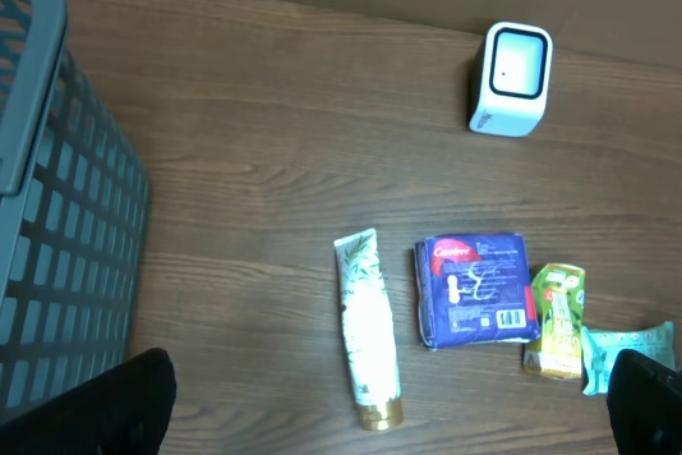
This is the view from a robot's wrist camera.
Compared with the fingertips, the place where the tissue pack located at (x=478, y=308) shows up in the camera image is higher.
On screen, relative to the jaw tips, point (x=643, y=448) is lower.
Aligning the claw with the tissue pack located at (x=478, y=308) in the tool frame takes 102 mm right and 211 mm down.
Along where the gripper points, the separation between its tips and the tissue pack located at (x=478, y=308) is 300 mm.
